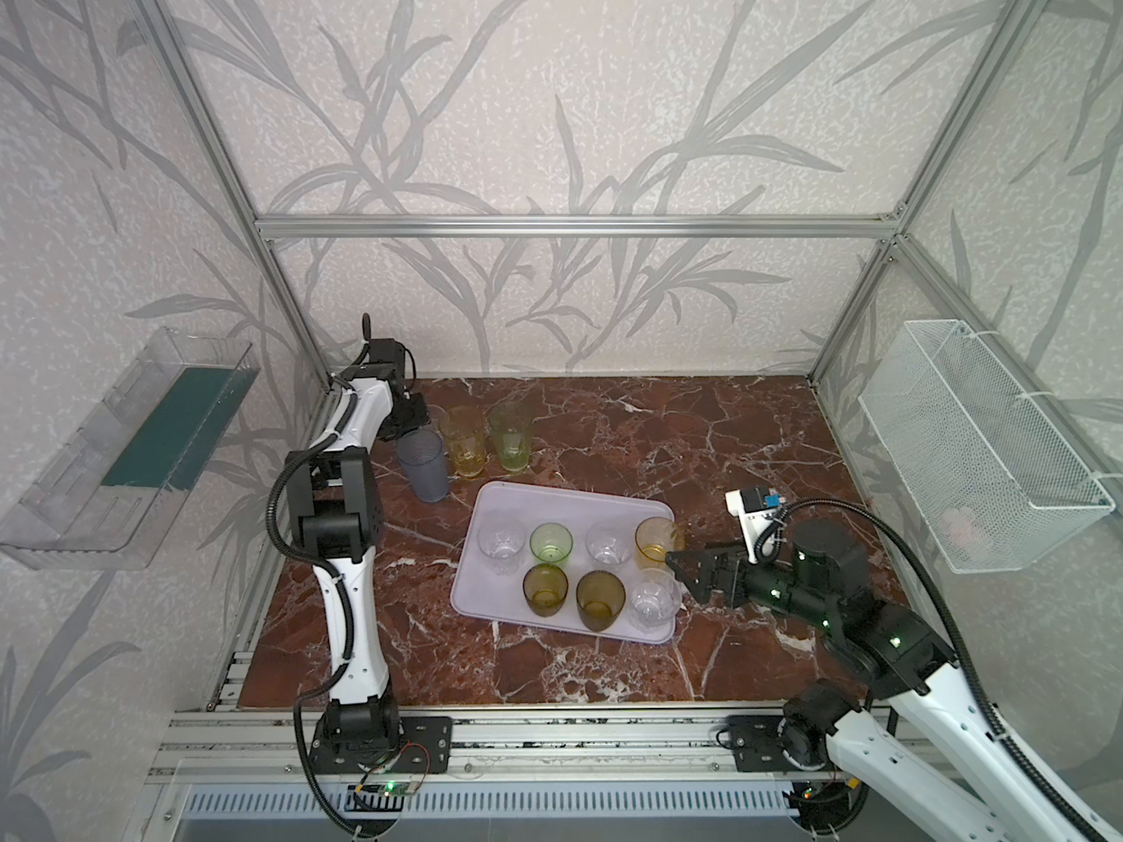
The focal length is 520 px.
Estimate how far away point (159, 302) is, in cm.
76.0
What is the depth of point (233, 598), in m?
0.927
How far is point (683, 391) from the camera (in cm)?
122.3
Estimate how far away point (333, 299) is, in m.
1.114
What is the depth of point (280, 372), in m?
1.100
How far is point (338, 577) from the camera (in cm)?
62.0
